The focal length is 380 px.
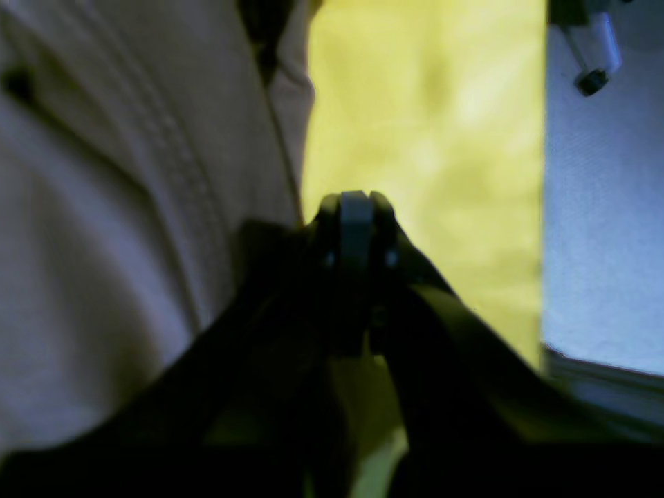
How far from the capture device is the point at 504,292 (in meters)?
0.127

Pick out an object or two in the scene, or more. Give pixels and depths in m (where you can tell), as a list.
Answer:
- yellow cloth (423, 137): 0.133 m
- grey floor (651, 208)

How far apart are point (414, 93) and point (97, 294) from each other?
119 millimetres

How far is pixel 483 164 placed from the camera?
13.5 cm

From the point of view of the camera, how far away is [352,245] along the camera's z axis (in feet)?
0.317

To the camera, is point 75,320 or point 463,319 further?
point 75,320

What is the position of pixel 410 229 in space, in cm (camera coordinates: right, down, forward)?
(2.7, -0.6, 12.6)

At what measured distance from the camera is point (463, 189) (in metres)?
0.132

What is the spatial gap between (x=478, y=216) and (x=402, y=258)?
2.11 inches

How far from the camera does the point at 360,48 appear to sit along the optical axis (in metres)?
0.134

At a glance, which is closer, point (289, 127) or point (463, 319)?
point (463, 319)

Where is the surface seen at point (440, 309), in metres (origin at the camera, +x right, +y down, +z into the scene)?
(0.022, 0.012, 0.075)

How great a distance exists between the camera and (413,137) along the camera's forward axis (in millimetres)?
132

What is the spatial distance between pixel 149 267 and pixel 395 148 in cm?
8.6

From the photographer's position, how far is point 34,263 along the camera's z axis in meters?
0.100

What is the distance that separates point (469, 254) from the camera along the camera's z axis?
128 millimetres

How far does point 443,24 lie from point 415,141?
0.051 meters
